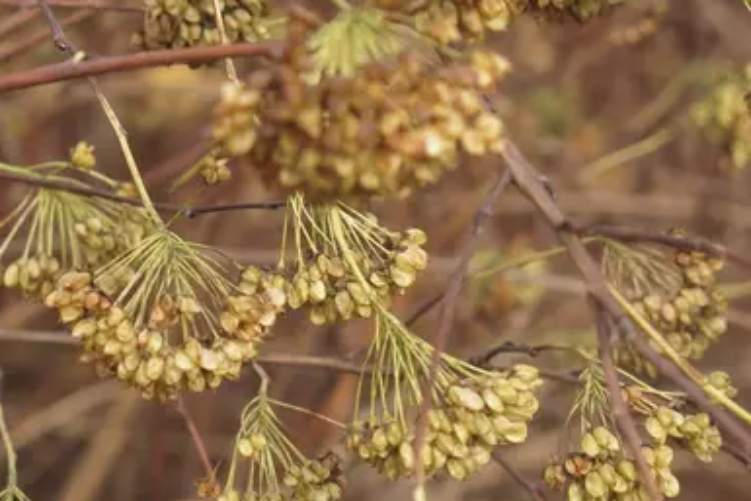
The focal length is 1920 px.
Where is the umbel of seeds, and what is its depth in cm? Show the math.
Position in the image: (361, 125)
Edges: (213, 133), (490, 114)
Span in pixels = √((490 - 213)² + (133 - 114)²) = 278 px
Actual span ≈ 3.8 cm
Distance = focal length × actual span / span in pixels = 1920 × 3.8 / 278 = 26.2 cm
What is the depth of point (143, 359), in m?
0.311
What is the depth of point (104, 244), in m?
0.354
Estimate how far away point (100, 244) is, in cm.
35.4
